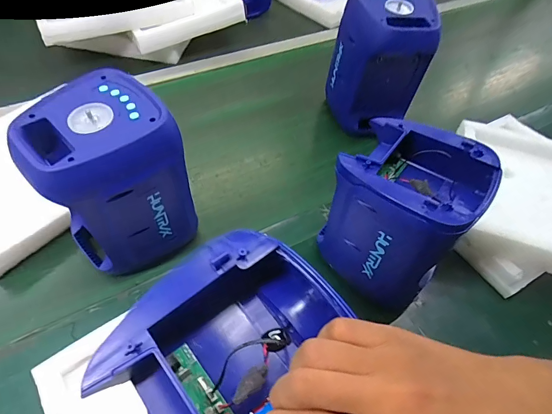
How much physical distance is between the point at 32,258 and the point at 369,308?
54.3 centimetres

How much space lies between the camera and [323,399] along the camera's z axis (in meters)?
0.19

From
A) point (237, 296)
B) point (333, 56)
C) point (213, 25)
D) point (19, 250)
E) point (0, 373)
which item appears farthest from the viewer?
point (213, 25)

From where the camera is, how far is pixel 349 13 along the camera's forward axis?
0.72 m

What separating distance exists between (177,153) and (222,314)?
0.24m

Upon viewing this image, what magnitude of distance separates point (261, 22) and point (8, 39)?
71.2cm

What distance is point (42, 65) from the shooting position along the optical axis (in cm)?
90.7

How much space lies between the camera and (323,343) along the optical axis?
213 millimetres

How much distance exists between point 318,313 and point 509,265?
16.79 inches

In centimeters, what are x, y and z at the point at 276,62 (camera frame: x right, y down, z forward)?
(0.0, -35.9, 89.6)

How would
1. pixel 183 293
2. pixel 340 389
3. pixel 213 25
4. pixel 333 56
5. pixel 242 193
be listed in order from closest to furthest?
pixel 340 389 → pixel 183 293 → pixel 242 193 → pixel 333 56 → pixel 213 25

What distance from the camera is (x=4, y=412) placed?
0.41 m

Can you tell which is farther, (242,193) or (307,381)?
(242,193)

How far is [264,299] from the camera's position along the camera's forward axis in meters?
0.30

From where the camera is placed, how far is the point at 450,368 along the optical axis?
0.693ft

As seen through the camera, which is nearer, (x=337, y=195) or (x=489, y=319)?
(x=337, y=195)

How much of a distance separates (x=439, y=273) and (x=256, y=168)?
387 millimetres

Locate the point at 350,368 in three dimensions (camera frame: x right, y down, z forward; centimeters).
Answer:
(4.3, 9.4, 20.3)

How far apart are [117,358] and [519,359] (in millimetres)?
264

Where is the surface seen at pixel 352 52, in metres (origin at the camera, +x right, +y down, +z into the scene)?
(0.150, -0.303, 0.713)

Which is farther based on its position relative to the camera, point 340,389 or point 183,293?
point 183,293

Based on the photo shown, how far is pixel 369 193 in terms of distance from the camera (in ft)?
1.38

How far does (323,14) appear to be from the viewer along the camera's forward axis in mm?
1250
